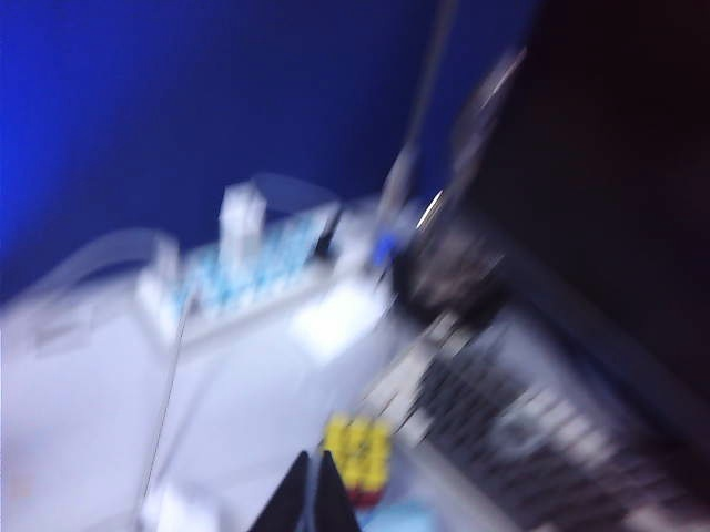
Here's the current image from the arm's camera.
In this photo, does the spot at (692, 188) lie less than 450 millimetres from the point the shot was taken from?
yes
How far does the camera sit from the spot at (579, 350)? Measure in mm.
around 583 millimetres
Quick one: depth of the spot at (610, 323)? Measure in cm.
around 40.6 centimetres
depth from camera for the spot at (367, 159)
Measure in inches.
around 26.9 inches
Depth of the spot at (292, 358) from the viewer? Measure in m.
around 0.559 metres
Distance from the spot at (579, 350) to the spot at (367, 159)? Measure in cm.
around 35.8 centimetres
